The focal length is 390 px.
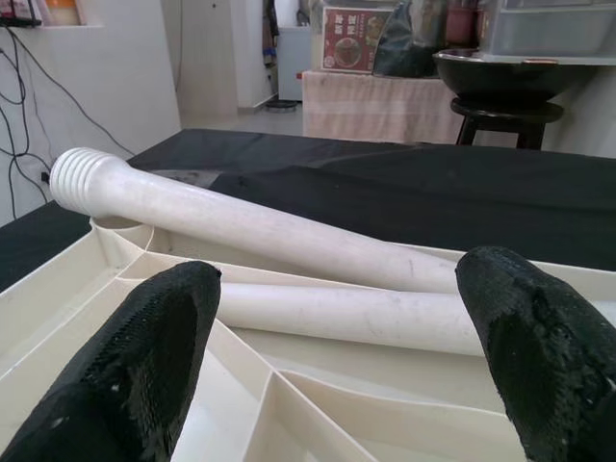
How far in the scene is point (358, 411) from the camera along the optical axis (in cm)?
16.8

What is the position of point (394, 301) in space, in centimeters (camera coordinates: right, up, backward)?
(4.4, -3.7, -20.2)

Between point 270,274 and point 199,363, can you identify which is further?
point 270,274

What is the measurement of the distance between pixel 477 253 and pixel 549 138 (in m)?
1.20

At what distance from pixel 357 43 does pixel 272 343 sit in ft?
4.01

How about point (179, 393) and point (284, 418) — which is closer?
point (179, 393)

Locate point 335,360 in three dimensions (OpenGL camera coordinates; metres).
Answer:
(0.015, -0.070, -0.208)

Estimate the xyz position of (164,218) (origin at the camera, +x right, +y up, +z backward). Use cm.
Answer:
(-9.3, 0.6, -25.4)

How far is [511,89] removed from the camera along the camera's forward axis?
896mm

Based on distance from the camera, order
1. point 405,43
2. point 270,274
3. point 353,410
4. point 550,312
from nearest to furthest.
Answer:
point 550,312 < point 353,410 < point 270,274 < point 405,43

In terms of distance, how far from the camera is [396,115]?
1.28m

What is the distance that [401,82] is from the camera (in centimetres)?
122.2

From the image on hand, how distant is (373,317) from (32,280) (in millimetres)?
197

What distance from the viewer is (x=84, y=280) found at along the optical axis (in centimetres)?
24.8

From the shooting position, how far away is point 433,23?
3.845ft

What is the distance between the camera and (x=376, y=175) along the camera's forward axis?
45.3 centimetres

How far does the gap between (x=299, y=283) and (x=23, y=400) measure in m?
0.14

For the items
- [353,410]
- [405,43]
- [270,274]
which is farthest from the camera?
[405,43]

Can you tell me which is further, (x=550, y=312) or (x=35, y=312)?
(x=35, y=312)

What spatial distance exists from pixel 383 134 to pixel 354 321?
121.6 cm

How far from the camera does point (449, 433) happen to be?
0.523ft

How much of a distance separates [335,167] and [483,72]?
2.055 feet

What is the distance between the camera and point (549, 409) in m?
0.07
